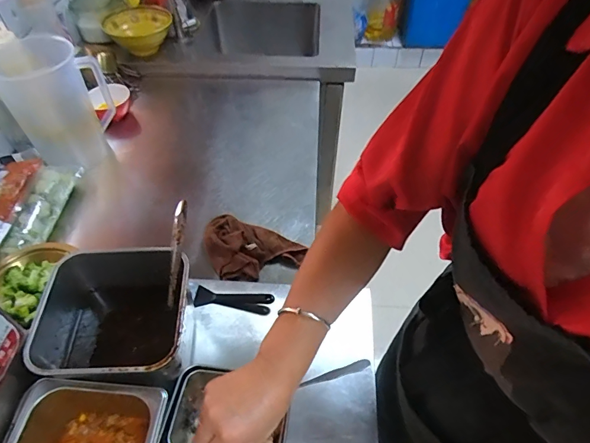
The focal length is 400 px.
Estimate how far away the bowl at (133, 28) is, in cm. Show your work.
Endpoints: (102, 26), (171, 26)
Physical size ~ 19.5 cm
Size in the image = 171 - 102 = 69 px
Distance from the camera = focal length * physical size / size in the image = 400 * 19.5 / 69 = 113.0 cm
